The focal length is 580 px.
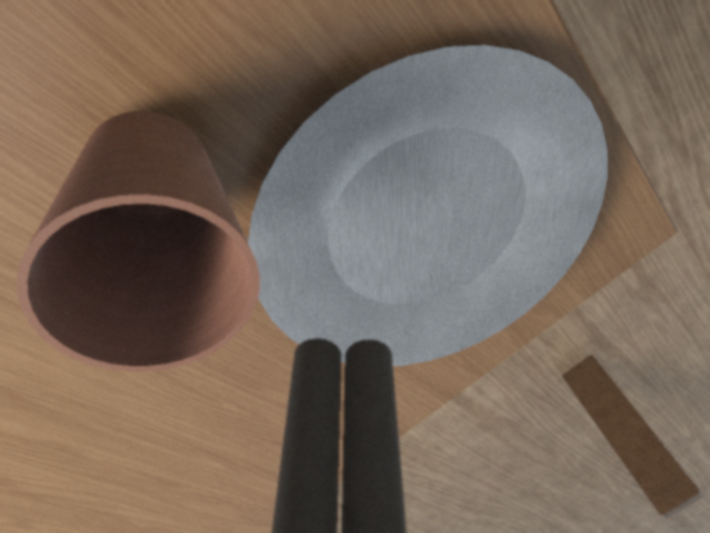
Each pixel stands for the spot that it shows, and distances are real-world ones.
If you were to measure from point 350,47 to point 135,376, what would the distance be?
8.90 inches

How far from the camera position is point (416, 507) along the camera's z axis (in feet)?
6.315

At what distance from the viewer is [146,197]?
17.7cm

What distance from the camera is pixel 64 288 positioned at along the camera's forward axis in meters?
0.216

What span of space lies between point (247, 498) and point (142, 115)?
32.6cm

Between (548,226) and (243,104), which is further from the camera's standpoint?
(548,226)

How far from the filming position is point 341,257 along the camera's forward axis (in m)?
0.326

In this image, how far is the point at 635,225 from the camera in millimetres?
381

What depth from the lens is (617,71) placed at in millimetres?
1083

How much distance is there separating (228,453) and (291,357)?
0.101 meters

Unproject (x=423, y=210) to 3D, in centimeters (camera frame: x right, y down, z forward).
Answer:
(3.8, -3.1, 32.1)

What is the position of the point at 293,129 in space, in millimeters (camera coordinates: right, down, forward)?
(-29, -65, 275)

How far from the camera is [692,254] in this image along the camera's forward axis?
4.871 feet

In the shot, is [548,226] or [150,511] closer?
[548,226]

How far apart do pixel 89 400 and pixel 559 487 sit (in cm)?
213.0

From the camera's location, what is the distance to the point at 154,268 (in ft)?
0.838

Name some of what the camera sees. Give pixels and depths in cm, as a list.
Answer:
- cup [139,256]: 25.9 cm
- plate [430,203]: 31.9 cm

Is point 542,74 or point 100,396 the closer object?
point 542,74
